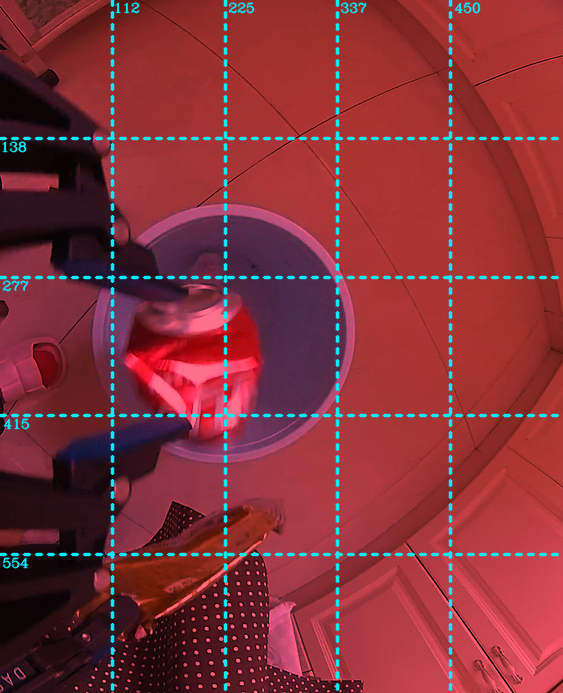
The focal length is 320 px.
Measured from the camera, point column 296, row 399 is 34cm away.
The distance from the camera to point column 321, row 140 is 48cm.
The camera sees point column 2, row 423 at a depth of 35cm.
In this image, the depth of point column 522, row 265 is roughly 68cm.
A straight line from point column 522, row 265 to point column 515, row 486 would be 61cm long.
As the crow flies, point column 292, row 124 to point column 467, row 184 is 43cm.
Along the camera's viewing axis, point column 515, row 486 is 61cm out.
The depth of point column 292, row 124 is 46cm.
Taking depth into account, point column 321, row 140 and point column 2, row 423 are 74cm apart.
